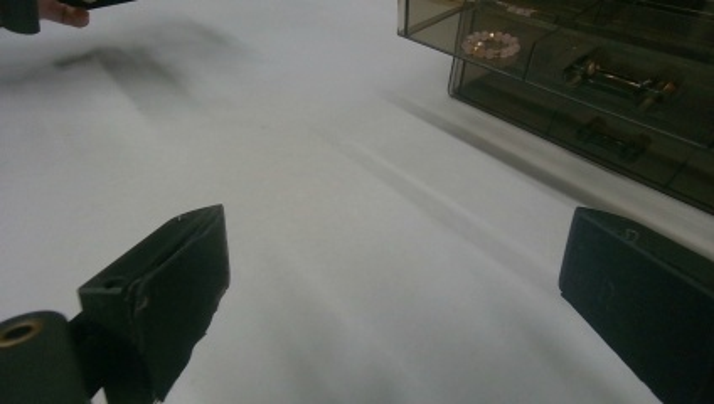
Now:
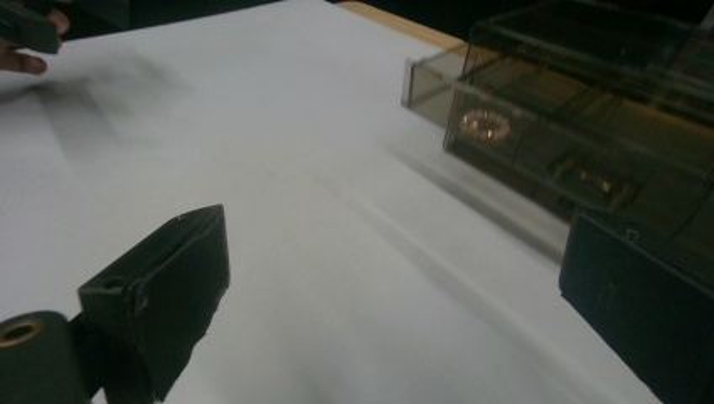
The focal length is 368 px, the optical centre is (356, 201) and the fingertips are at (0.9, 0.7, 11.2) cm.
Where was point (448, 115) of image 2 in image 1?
[451, 37]
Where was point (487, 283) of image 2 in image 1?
[500, 223]
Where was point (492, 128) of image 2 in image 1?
[499, 47]
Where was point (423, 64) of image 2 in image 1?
out of view
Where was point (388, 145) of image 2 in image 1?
[388, 94]
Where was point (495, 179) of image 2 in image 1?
[506, 123]
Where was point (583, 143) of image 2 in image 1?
[605, 45]
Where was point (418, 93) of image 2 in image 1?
[417, 21]
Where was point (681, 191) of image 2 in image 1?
out of view
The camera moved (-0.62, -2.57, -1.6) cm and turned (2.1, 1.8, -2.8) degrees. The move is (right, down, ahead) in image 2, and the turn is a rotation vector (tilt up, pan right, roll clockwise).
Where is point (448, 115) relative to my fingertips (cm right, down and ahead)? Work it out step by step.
Same point in image 1: (451, 37)
Lens distortion: small
Corrected for the turn = (451, 37) rotated by (-2.1, -1.8, 2.8) degrees = (445, 59)
Parallax in y = 59 - 115 = -56 px
Pixels from centre = 59 - 201 = -142 px
Depth = (focal length × move down - pixels from centre × move ahead) / parallax = (368 × (-2.57) - (-142) × (-1.6)) / (-56) = (-945.76 - 227.2) / (-56) = -1172.96 / (-56) = 20.9 cm
Right of the camera = (x - centre x) × depth / focal length = (448 - 356) × 20.9 / 368 = 5.2 cm
Down from the camera = (y - centre y) × depth / focal length = (115 - 201) × 20.9 / 368 = -4.9 cm
From the fingertips = (right, down, depth) - fingertips = (5.2, -4.9, 20.9) - (0.9, 0.7, 11.2) = (4.3, -5.6, 9.7) cm
Is that point where the fingertips would close? no
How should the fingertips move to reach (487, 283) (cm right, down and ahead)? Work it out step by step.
Same point in image 1: (500, 223)
Lens distortion: small
Corrected for the turn = (500, 223) rotated by (-2.1, -1.8, 2.8) degrees = (486, 243)
Parallax in y = 243 - 283 = -40 px
Pixels from centre = 243 - 201 = 42 px
Depth = (focal length × move down - pixels from centre × move ahead) / parallax = (368 × (-2.57) - 42 × (-1.6)) / (-40) = (-945.76 - (-67.2)) / (-40) = -878.56 / (-40) = 22.0 cm
Right of the camera = (x - centre x) × depth / focal length = (487 - 356) × 22.0 / 368 = 7.8 cm
Down from the camera = (y - centre y) × depth / focal length = (283 - 201) × 22.0 / 368 = 4.9 cm
From the fingertips = (right, down, depth) - fingertips = (7.8, 4.9, 22.0) - (0.9, 0.7, 11.2) = (6.9, 4.2, 10.8) cm
Is that point where the fingertips would close? no
